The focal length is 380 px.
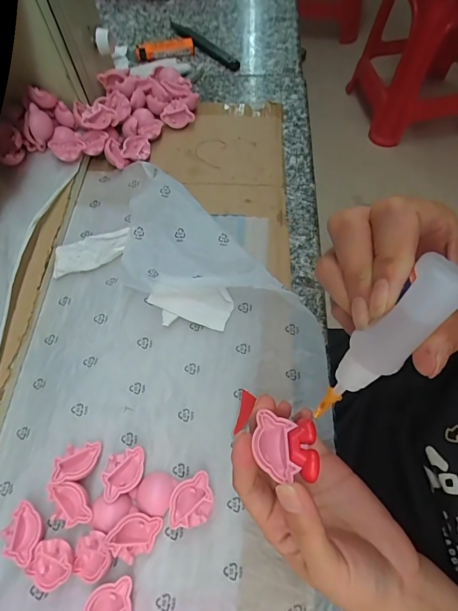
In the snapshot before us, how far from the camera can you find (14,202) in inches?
14.88

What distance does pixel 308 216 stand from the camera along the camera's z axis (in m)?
0.392

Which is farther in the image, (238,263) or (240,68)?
(240,68)

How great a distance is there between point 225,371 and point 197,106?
0.331m

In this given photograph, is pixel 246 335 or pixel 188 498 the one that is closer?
pixel 188 498

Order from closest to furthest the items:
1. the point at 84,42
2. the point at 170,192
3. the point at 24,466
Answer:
the point at 24,466 < the point at 170,192 < the point at 84,42

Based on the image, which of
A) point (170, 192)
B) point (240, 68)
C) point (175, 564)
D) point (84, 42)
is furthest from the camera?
point (240, 68)

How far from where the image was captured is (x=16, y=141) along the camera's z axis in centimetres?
39.3

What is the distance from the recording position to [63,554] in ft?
0.804

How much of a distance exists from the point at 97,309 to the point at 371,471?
0.267 m

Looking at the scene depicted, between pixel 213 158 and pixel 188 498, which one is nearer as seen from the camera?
pixel 188 498

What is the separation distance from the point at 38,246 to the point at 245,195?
20.8cm

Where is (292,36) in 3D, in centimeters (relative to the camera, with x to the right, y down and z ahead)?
(8.9, -37.6, 53.5)

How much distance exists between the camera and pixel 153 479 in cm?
27.4

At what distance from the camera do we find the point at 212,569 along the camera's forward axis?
249 mm

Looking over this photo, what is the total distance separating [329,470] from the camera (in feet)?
0.793

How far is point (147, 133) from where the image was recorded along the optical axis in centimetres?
43.2

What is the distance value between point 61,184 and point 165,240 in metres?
0.148

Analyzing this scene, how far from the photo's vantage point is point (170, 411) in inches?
11.59

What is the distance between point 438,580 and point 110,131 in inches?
18.75

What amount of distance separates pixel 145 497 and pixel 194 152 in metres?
0.344

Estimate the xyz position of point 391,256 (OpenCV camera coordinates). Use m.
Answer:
(0.061, -0.018, 0.144)

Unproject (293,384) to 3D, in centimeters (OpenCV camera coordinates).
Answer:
(5.2, 6.3, 30.8)
